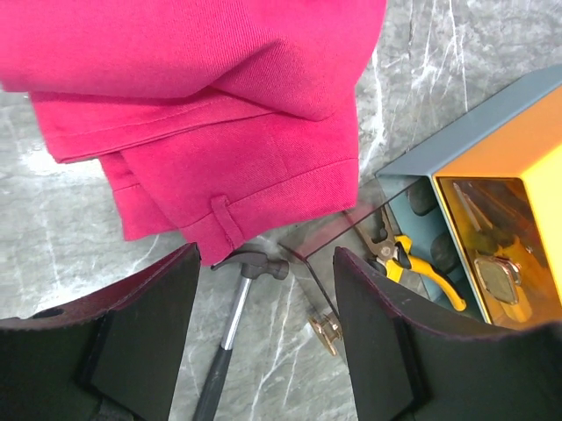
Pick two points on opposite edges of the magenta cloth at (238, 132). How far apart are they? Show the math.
Actual size ≈ 23.5 cm
Edge pixels: (42, 132), (357, 132)
Size in the image = 357 − 42 = 315 px
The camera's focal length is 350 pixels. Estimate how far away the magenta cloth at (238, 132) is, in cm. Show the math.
Distance = focal length × actual size ÷ size in the image = 350 × 23.5 ÷ 315 = 26.1 cm
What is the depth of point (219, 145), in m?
0.257
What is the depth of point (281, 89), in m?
0.238
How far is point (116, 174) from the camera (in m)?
0.245
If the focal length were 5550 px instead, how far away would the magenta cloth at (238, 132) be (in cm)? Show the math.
Distance = focal length × actual size ÷ size in the image = 5550 × 23.5 ÷ 315 = 414.0 cm
